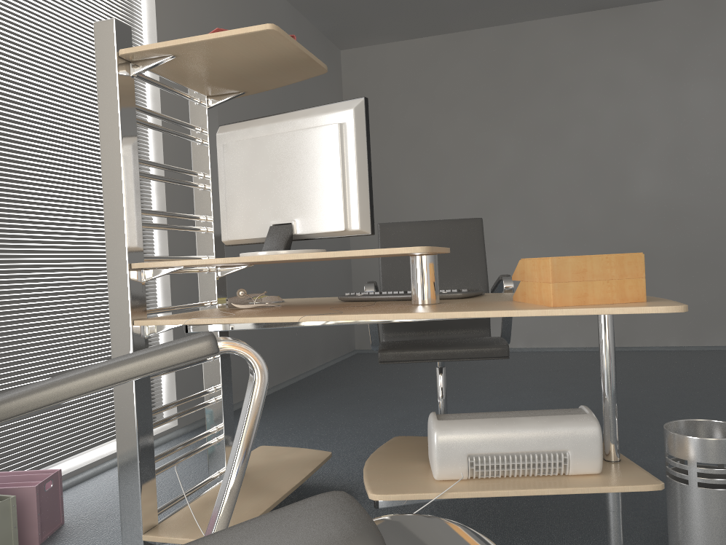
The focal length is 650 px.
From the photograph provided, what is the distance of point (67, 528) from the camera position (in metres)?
2.22

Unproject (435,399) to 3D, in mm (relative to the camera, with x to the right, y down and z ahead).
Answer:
(453, 790, 4011)

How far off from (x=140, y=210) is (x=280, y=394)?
9.10ft

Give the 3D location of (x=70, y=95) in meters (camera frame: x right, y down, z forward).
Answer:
(-1.31, -0.79, 2.90)

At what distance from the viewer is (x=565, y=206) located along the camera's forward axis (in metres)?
5.79

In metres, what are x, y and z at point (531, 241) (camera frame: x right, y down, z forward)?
(1.54, -0.28, 5.89)

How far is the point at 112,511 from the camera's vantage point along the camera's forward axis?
236 cm

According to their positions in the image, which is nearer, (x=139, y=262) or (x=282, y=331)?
(x=139, y=262)

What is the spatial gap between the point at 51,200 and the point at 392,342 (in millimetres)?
1574

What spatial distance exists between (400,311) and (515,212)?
4556 millimetres

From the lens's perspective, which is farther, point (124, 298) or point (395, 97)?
point (395, 97)

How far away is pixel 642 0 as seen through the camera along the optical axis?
18.1ft

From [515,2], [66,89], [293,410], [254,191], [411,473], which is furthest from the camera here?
[515,2]

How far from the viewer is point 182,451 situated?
312 centimetres

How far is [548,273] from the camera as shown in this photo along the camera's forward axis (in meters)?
1.51

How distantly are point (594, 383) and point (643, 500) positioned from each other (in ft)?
7.01

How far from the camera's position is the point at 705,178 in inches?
215

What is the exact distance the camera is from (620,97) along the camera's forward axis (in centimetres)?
564

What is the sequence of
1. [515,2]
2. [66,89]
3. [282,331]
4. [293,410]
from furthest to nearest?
[515,2], [282,331], [293,410], [66,89]

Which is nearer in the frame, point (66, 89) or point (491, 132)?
point (66, 89)

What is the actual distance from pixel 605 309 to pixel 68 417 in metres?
2.34

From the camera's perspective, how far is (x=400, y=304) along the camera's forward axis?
1862mm

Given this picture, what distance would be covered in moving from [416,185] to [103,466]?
4.09m
